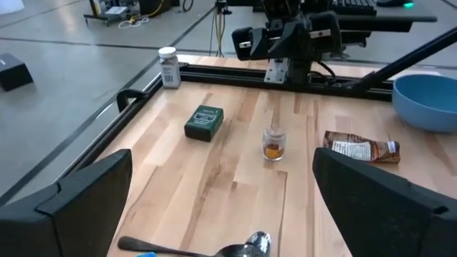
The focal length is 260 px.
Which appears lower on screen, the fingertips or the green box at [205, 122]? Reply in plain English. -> The fingertips are lower in the picture.
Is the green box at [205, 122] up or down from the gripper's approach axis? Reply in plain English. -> In the gripper frame, pointing straight at the green box at [205, 122] requires the gripper to move down.
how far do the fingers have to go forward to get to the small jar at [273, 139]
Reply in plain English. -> The fingertips would draw level with the small jar at [273, 139] after a forward move of 31.9 cm.
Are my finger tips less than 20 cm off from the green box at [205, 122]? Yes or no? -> no
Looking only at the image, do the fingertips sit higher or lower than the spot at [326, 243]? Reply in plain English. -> In the image, the fingertips appear higher than the spot at [326, 243].
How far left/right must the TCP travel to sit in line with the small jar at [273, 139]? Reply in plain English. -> The lateral move that lines the hand up with the small jar at [273, 139] is 11.8 cm right.
